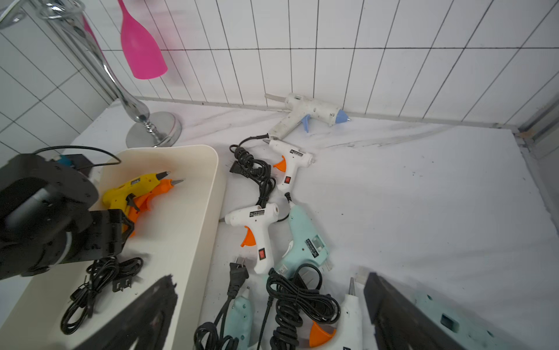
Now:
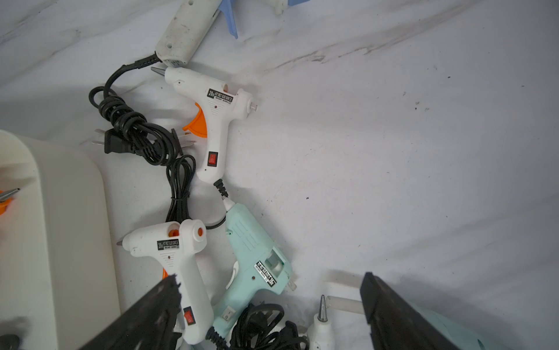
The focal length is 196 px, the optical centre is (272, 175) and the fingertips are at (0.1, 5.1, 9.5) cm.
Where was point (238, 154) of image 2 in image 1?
[300, 185]
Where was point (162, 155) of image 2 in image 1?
[261, 173]
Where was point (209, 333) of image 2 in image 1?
[271, 270]
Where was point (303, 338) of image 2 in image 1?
[334, 299]
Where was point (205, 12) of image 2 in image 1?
[294, 121]
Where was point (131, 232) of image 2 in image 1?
[232, 210]
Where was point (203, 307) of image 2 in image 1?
[270, 254]
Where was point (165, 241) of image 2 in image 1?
[255, 211]
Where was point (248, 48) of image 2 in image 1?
[312, 138]
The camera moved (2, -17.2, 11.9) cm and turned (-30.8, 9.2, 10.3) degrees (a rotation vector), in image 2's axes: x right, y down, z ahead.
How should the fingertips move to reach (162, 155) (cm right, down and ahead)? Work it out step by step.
In image 1: (261, 173)
Lens distortion: small
Without the rotation = (261, 173) rotated by (30.8, -9.2, -10.3) degrees = (212, 60)
Parallax in y = 60 - 155 = -95 px
Pixels from centre = 60 - 175 = -115 px
Depth = (focal length × move down - pixels from centre × move ahead) / parallax = (196 × (-17.2) - (-115) × 11.9) / (-95) = (-3371.2 - (-1368.5)) / (-95) = -2002.7 / (-95) = 21.1 cm
Right of the camera ≈ -11.8 cm
Down from the camera ≈ -2.0 cm
Offset = (right, down, depth) - fingertips = (-11.8, -2.0, 21.1) - (0.1, 5.1, 9.5) = (-11.9, -7.1, 11.6) cm
Between the fingers? no
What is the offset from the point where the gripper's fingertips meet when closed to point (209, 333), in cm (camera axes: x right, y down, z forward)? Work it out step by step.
In image 1: (271, 270)
Lens distortion: small
Without the rotation = (271, 270) rotated by (30.8, -9.2, -10.3) degrees = (247, 160)
Parallax in y = 160 - 333 = -173 px
Pixels from centre = 160 - 175 = -15 px
Depth = (focal length × move down - pixels from centre × move ahead) / parallax = (196 × (-17.2) - (-15) × 11.9) / (-173) = (-3371.2 - (-178.5)) / (-173) = -3192.7 / (-173) = 18.5 cm
Right of the camera ≈ -5.9 cm
Down from the camera ≈ 14.0 cm
Offset = (right, down, depth) - fingertips = (-5.9, 14.0, 18.5) - (0.1, 5.1, 9.5) = (-6.0, 8.9, 9.0) cm
Between the fingers? no
